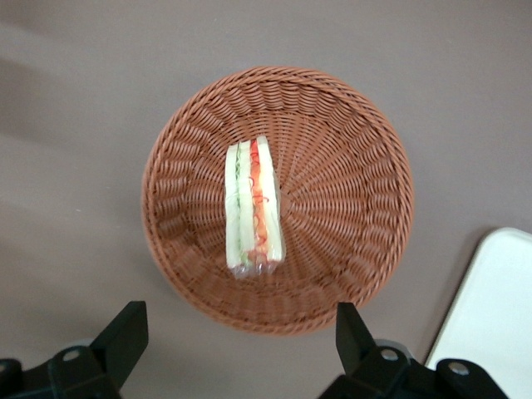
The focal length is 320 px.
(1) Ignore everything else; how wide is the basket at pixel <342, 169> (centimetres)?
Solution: 28.9 cm wide.
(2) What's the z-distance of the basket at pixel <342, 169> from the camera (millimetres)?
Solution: It's roughly 380 mm from the lens.
